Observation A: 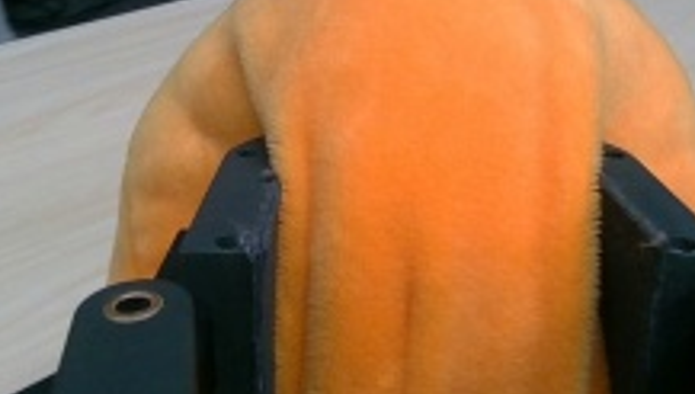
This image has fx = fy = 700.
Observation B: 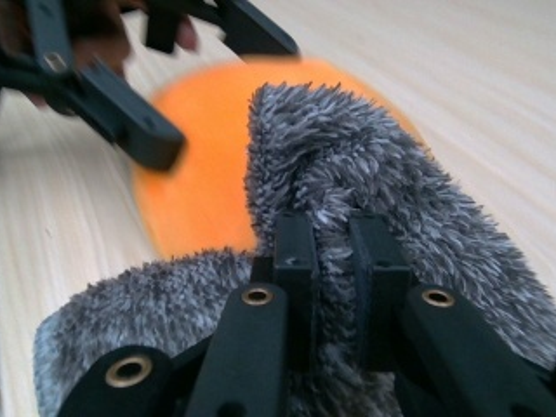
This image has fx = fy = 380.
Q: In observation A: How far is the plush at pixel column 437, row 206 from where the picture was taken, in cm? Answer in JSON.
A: {"estimate_cm": 8.1}
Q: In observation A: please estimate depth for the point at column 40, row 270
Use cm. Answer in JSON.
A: {"estimate_cm": 28.5}
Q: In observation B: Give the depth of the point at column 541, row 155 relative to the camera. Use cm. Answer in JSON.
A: {"estimate_cm": 24.5}
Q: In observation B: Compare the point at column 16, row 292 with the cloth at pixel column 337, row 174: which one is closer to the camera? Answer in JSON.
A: {"estimate": "cloth at pixel column 337, row 174"}
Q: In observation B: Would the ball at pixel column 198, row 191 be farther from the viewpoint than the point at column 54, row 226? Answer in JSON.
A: {"estimate": false}
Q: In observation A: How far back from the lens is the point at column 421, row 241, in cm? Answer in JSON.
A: {"estimate_cm": 8.0}
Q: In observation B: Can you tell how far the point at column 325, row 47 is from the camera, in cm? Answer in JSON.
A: {"estimate_cm": 37.0}
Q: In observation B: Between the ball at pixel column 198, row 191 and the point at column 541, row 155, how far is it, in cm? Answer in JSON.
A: {"estimate_cm": 23.8}
